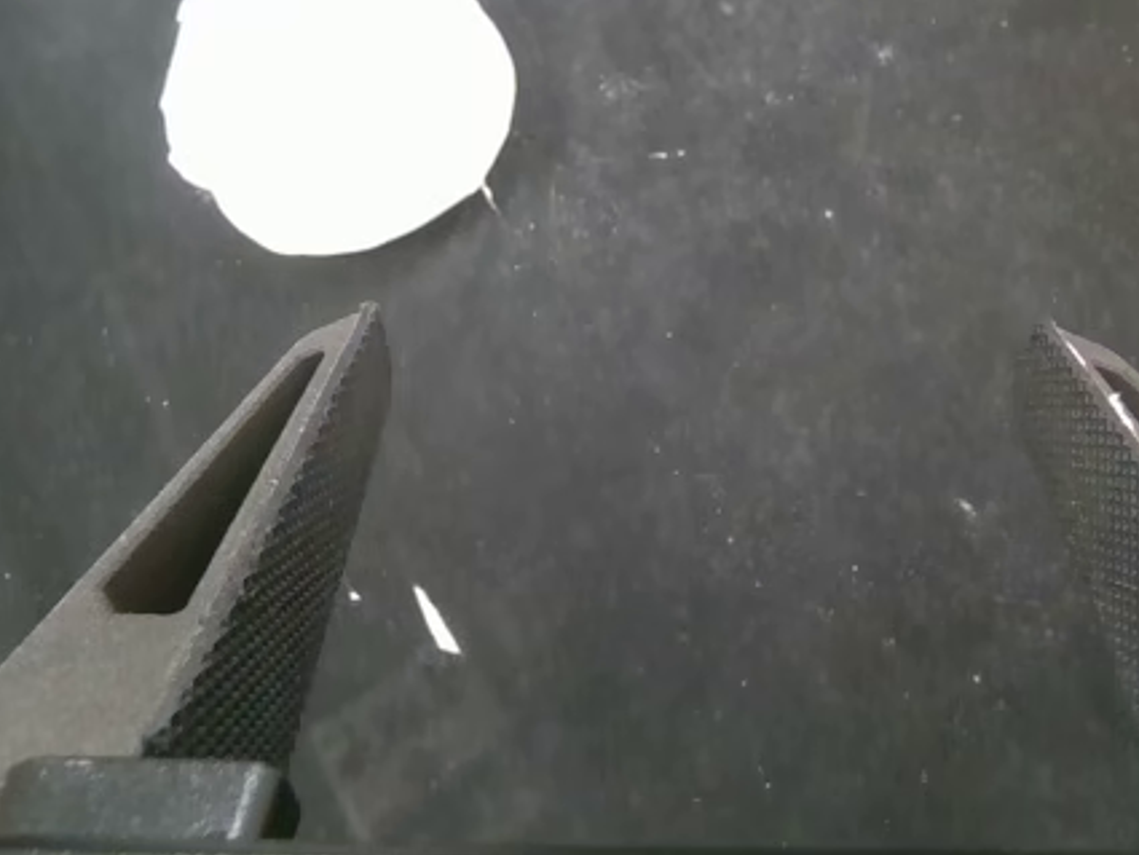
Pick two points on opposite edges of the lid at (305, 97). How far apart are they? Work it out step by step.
Real size ~ 11.4 cm
Endpoints: (171, 164), (480, 10)
Apparent size = sqrt((480 - 171)**2 + (164 - 10)**2) = 345 px
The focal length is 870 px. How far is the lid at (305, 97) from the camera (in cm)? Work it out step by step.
Distance from the camera = focal length * real size / apparent size = 870 * 11.4 / 345 = 28.7 cm
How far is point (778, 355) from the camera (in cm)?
23.8
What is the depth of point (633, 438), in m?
0.24
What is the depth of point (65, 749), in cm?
6.6
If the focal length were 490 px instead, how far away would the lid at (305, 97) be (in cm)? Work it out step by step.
Distance from the camera = focal length * real size / apparent size = 490 * 11.4 / 345 = 16.2 cm
